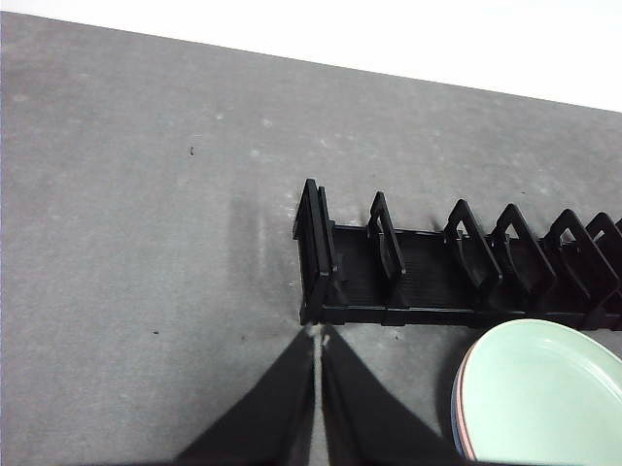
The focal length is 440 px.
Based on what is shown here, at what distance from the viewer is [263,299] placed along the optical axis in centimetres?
41.6

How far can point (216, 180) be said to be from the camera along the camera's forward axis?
512mm

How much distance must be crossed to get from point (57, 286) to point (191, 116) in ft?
0.952

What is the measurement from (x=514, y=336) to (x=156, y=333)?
1.046 ft

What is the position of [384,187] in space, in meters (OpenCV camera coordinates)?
(0.085, -0.059, 0.569)

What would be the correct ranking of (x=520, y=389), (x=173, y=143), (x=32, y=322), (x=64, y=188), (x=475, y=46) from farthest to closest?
(x=475, y=46), (x=173, y=143), (x=64, y=188), (x=520, y=389), (x=32, y=322)

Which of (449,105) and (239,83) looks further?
(449,105)

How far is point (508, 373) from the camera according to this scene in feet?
1.307

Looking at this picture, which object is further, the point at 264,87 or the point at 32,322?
the point at 264,87

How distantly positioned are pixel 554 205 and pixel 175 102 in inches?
21.29

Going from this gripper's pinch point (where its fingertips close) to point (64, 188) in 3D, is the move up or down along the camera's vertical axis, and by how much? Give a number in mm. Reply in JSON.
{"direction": "up", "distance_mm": 76}

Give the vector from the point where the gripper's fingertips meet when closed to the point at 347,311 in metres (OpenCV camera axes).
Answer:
(0.026, 0.042, 0.281)

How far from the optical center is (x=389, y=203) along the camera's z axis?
55.0 centimetres

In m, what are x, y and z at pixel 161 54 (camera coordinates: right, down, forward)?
(-0.236, -0.270, 0.670)

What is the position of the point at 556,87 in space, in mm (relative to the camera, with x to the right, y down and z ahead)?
(445, -273, 829)

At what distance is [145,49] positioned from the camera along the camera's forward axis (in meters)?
0.668

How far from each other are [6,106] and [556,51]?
0.840m

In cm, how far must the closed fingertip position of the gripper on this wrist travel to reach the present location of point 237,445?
5.5

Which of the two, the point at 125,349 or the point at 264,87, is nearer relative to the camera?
the point at 125,349

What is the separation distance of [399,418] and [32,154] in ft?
1.731

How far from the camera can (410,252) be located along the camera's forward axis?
488 millimetres

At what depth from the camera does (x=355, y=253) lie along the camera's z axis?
47.4 centimetres

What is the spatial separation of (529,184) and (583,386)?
0.323m

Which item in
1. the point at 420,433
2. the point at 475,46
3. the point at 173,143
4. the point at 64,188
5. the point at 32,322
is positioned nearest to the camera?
the point at 420,433

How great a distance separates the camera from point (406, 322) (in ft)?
1.410

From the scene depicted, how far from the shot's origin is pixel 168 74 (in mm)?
639

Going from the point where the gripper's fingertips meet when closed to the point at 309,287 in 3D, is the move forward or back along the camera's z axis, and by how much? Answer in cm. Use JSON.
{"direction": "forward", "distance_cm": 26.5}
